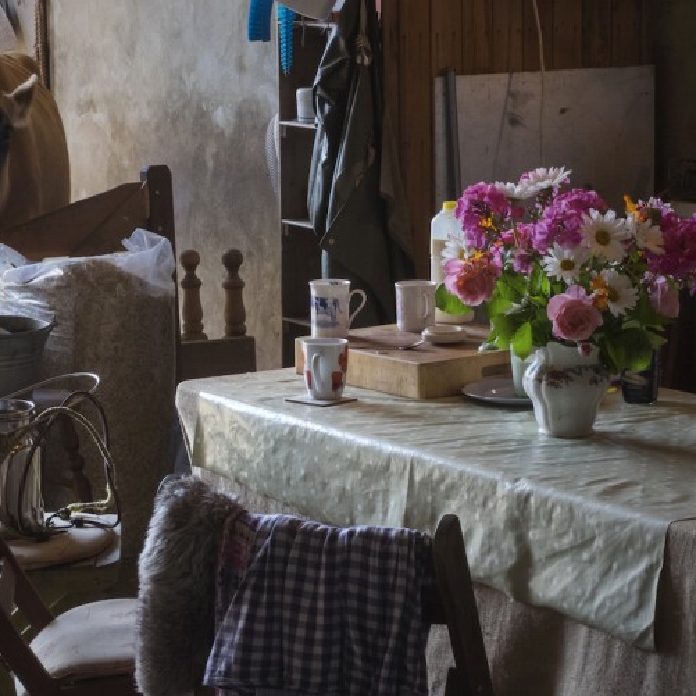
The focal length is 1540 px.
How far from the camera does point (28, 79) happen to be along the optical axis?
6.89 metres

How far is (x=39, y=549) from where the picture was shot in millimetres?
3536

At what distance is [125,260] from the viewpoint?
17.2ft

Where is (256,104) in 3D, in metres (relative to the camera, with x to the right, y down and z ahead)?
(-0.39, -1.03, 6.58)

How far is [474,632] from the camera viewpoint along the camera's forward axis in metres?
2.22

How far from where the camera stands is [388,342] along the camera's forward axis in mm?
3873

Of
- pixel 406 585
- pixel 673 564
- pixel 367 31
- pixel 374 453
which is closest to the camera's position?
pixel 406 585

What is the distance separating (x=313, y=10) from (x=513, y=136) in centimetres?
96

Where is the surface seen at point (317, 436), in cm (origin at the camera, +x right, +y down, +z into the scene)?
(-7, 19, 338)

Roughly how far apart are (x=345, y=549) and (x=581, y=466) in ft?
3.04

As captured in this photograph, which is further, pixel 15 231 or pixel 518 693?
pixel 15 231

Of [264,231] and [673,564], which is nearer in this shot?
[673,564]

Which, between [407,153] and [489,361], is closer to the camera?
[489,361]

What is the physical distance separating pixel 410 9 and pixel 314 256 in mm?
1106

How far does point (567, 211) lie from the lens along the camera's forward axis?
120 inches

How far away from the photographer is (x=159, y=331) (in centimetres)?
534

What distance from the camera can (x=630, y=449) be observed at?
10.3ft

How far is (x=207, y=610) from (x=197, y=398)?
147 cm

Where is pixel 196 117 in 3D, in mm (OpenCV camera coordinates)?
(-686, -1043, 7012)

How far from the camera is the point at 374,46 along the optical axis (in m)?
5.39

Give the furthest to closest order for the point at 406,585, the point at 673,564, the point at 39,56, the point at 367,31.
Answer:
the point at 39,56
the point at 367,31
the point at 673,564
the point at 406,585

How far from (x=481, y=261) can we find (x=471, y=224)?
124mm

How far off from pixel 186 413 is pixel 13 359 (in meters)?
1.22
